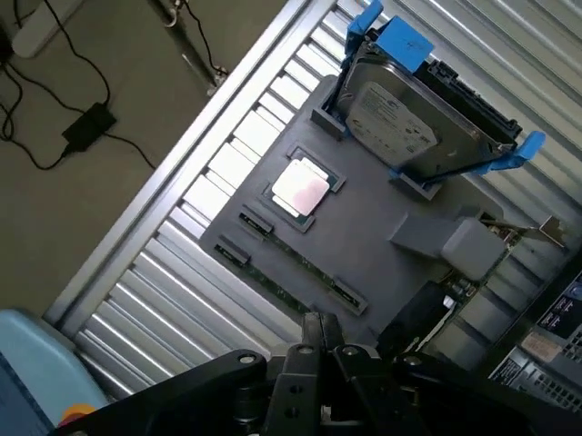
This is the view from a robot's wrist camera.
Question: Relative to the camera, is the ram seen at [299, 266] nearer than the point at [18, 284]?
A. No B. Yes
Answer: B

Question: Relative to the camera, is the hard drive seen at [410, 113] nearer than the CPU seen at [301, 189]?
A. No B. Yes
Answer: B

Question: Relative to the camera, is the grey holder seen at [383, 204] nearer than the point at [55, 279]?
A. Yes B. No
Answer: A

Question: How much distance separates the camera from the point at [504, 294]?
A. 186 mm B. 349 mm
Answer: B

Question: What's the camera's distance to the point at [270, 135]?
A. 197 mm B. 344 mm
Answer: B

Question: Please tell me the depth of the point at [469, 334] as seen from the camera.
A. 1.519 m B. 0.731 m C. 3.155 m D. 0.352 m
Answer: D

